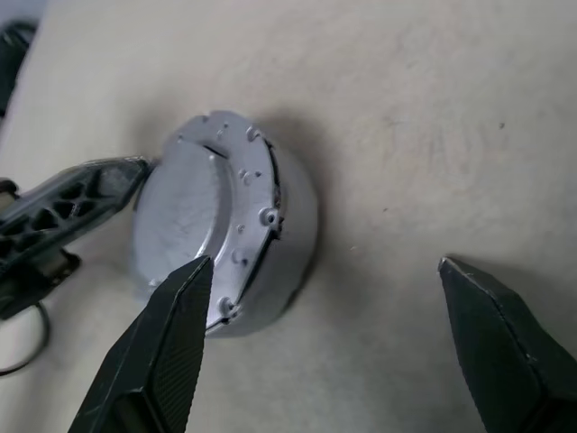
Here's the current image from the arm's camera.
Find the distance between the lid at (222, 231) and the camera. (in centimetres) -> 11.6 centimetres.
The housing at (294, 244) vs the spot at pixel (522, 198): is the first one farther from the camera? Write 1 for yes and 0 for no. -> 1
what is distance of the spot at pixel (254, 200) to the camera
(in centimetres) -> 11.2 centimetres.
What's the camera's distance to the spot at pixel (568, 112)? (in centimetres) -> 9.0 centimetres.
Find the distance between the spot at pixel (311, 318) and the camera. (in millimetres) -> 122 millimetres.
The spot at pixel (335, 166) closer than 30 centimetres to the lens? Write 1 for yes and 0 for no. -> 1
